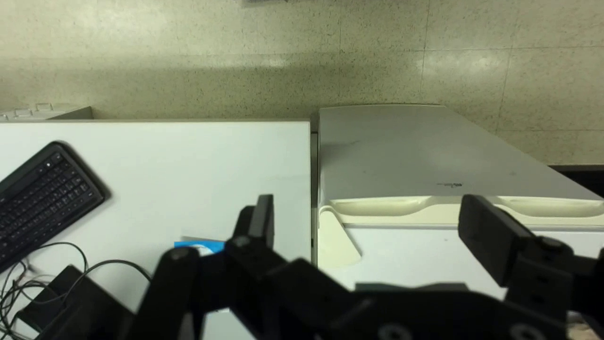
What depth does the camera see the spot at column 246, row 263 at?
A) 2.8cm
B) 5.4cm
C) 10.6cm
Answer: C
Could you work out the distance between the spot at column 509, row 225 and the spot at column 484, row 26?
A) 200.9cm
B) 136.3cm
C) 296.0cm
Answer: B
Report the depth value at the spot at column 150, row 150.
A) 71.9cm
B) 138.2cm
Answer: A
